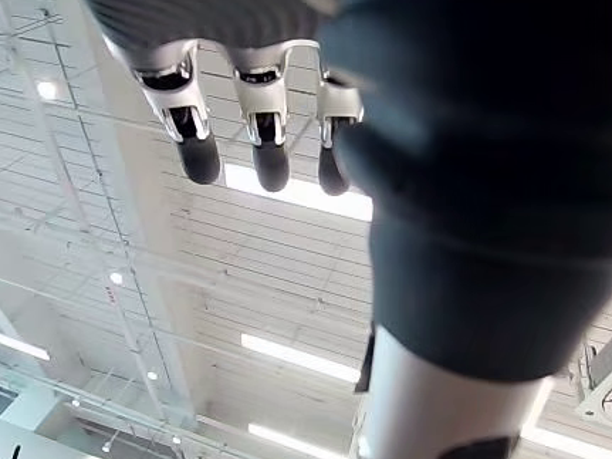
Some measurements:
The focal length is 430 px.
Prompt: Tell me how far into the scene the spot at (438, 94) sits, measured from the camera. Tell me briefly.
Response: Depth: 5.5 centimeters.

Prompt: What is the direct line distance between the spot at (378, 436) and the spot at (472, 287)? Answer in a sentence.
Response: The distance is about 3.8 centimeters.

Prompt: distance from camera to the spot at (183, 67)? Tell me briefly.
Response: Approximately 11.6 centimeters.

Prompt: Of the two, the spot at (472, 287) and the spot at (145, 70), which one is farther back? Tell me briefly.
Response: The spot at (145, 70).

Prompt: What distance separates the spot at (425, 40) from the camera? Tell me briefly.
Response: 5.3 centimeters from the camera.

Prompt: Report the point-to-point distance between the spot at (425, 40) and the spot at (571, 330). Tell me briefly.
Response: Around 4.5 centimeters.

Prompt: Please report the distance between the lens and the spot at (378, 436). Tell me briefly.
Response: Depth: 7.9 centimeters.

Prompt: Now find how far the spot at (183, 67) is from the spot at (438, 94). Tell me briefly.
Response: ~8.2 centimeters

